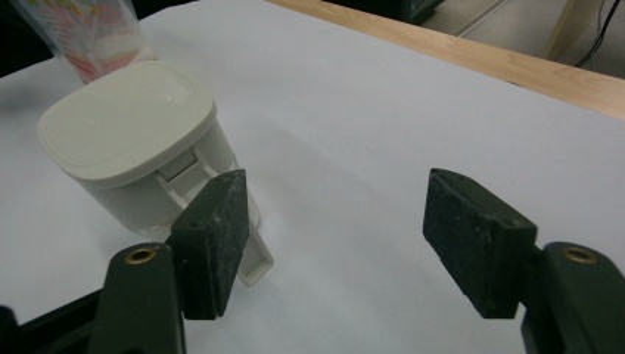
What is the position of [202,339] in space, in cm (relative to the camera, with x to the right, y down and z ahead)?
(-6.5, 9.7, 18.8)

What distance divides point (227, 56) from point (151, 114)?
28.8 centimetres

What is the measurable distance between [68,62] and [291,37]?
25.0cm

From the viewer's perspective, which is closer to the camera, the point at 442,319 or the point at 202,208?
the point at 202,208

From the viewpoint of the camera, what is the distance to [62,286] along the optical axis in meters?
0.224

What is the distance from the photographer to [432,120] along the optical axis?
0.934 feet

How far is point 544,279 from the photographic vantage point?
6.1 cm

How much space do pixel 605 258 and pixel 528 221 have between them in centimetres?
1.4

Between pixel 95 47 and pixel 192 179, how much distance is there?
22.5 cm

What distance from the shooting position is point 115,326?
0.167ft

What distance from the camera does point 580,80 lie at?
0.323 meters

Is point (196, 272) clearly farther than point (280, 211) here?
No

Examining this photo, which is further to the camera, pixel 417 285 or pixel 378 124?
pixel 378 124

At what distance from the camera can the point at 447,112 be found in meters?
0.289

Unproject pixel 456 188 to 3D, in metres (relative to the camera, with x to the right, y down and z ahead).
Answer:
(0.039, 0.003, 0.086)

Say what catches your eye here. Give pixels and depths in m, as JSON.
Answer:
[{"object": "container", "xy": [136, 145], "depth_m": 0.138}]

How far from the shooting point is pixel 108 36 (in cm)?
28.2

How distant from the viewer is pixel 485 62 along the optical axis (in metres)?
0.365
